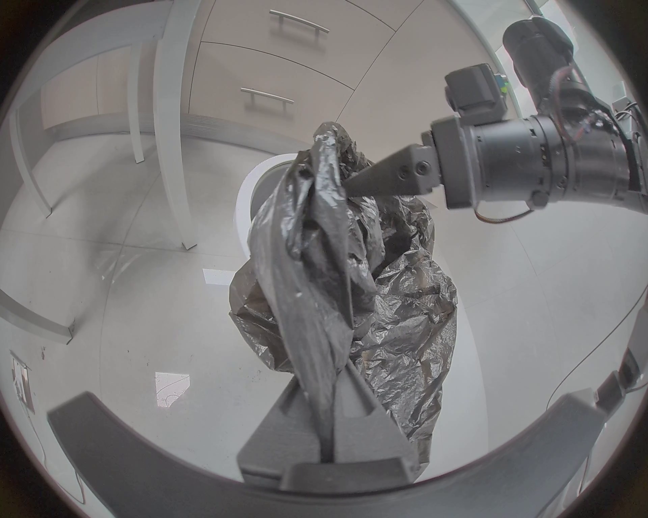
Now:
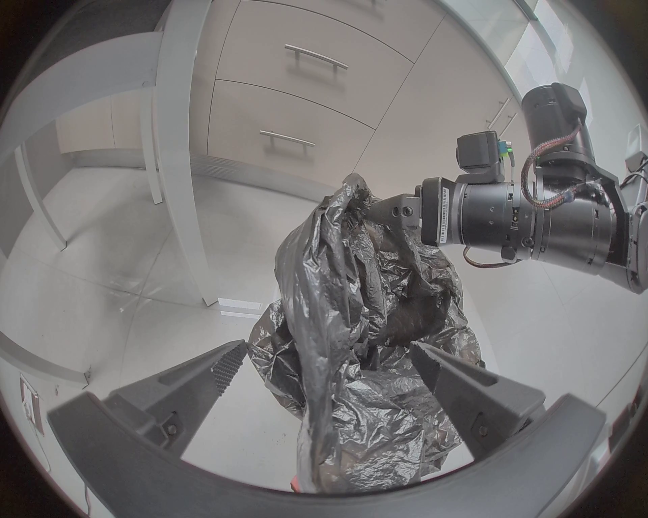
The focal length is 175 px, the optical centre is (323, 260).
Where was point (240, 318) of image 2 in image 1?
[218, 260]
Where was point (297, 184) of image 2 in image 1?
[277, 142]
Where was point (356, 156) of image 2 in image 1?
[334, 115]
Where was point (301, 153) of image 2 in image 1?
[281, 110]
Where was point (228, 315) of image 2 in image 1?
[207, 257]
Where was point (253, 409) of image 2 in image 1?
[230, 345]
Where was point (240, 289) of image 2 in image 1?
[218, 235]
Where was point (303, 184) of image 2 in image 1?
[283, 142]
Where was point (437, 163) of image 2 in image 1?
[416, 128]
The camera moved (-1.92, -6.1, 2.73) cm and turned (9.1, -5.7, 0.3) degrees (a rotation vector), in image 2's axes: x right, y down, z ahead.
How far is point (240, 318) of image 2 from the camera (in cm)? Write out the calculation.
Same point in image 1: (218, 260)
Lens distortion: too large to triangulate
Estimated depth ≈ 32.1 cm
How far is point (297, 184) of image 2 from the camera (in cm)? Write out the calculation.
Same point in image 1: (277, 142)
Lens distortion: too large to triangulate
Estimated depth ≈ 60.0 cm
